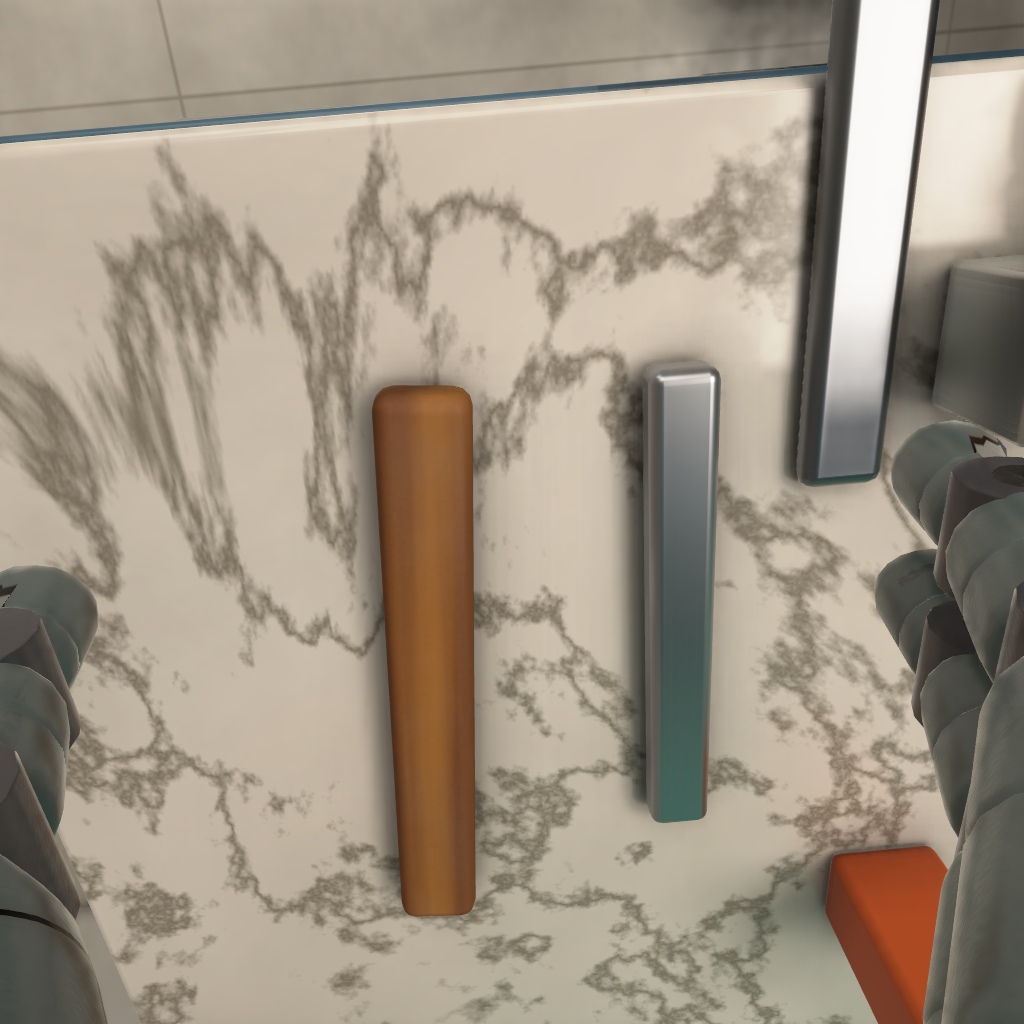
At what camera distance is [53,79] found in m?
1.060

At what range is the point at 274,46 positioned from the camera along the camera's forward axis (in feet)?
3.466

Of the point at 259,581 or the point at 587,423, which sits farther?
the point at 259,581

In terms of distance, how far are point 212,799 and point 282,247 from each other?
0.282 meters

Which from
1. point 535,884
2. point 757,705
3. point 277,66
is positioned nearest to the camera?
point 757,705

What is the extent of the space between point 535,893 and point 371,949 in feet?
0.344

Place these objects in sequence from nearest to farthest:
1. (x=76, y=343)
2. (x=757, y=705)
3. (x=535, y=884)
(x=76, y=343) → (x=757, y=705) → (x=535, y=884)

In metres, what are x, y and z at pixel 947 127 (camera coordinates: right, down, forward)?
(0.163, -0.144, 0.285)

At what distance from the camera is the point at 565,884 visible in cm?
43.6

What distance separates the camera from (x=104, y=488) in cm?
32.7

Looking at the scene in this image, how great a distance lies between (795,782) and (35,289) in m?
0.426

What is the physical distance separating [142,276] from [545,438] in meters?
0.171

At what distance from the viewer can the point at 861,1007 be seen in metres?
0.493

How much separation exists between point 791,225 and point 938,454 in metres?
0.216

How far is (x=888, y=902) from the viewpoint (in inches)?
15.79

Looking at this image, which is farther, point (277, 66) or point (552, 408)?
point (277, 66)

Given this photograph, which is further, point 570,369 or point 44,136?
point 44,136

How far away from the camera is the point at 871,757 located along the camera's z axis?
0.408 metres

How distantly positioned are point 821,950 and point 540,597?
31.0 centimetres

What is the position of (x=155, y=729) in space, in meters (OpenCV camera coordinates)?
(-0.177, 0.108, 0.379)

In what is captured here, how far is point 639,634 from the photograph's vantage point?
1.212ft

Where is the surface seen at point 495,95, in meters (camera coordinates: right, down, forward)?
(-0.008, -0.194, 0.355)

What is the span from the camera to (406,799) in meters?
0.374
